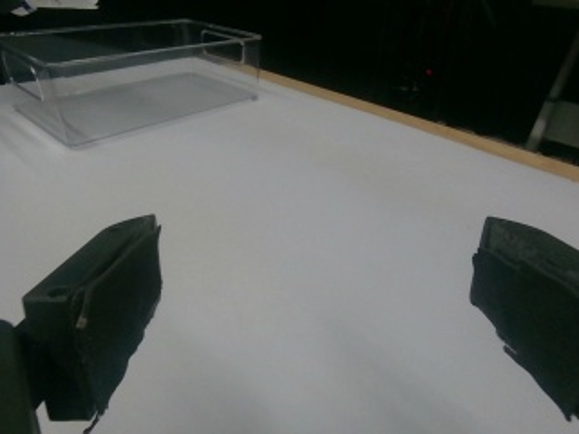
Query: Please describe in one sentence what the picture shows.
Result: Two dark gripper fingers are held apart over a mostly bare white tabletop, with a transparent open container at the upper left and a dark background beyond the table's wooden edge.
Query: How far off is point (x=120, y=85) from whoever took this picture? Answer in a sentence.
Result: Point (x=120, y=85) sits about 373 millimetres away.
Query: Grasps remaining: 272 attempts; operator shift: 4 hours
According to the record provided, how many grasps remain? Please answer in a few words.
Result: 272 attempts
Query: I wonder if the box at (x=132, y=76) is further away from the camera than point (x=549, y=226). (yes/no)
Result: Yes.
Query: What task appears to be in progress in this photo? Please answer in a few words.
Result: None evident; the gripper is open and empty
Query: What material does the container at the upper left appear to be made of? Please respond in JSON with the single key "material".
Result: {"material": "clear plastic"}
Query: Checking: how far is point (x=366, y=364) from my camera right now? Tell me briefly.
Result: 194 millimetres from the camera.
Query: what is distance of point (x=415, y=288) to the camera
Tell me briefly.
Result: About 241 millimetres from the camera.
